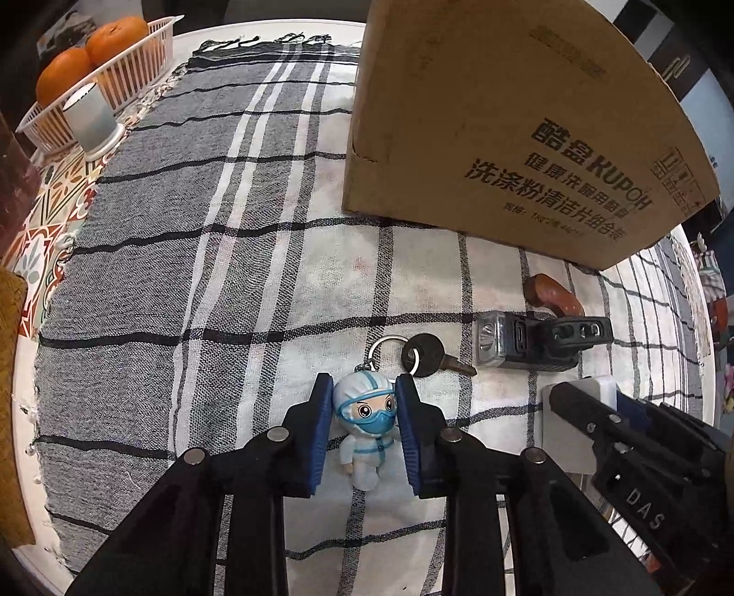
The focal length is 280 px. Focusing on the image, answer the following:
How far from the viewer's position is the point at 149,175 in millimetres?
140

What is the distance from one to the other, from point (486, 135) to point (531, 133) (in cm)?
1.9

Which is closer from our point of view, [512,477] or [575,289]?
[512,477]

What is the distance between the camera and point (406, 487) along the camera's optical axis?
116 millimetres

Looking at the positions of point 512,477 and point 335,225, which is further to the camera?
point 335,225

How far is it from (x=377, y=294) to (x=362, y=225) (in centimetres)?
4.1

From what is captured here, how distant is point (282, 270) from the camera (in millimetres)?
137

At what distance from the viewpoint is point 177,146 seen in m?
0.151

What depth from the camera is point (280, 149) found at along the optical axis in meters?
0.162

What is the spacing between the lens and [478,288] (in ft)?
0.507

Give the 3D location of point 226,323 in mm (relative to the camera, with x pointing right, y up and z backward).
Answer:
(-64, -5, -121)

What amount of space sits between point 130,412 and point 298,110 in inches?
9.28

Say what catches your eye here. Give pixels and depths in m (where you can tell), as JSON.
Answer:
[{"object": "figurine keychain", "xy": [367, 426], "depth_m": 0.102}, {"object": "cardboard box", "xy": [518, 123], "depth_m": 0.077}, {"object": "white basket", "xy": [133, 74]}, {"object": "pale cup", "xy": [90, 119]}, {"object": "checked cloth", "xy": [183, 256], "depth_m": 0.130}]

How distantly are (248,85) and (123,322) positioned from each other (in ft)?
0.761

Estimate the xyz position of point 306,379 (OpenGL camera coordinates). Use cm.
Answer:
(-2.6, -3.1, -12.4)

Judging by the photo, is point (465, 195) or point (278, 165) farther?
point (278, 165)

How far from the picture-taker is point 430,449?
0.073 m

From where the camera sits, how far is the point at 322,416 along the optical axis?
90mm
